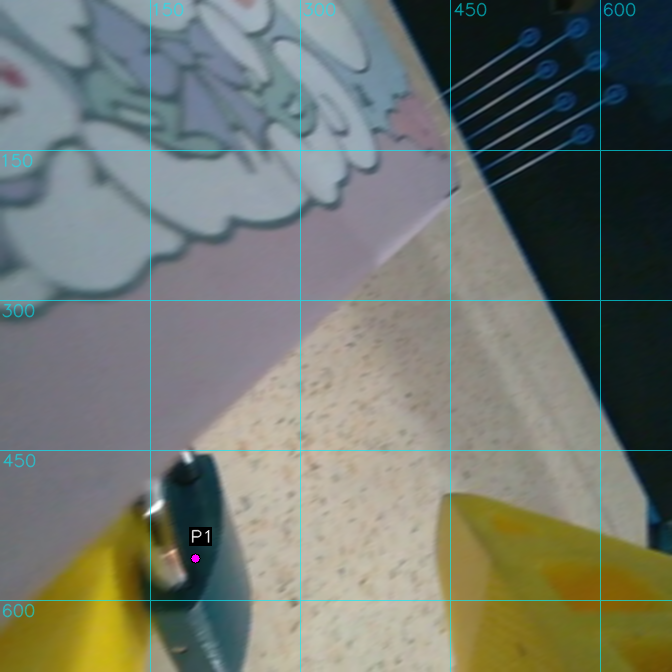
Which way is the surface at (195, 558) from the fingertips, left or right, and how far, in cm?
Left by 1.4 cm.

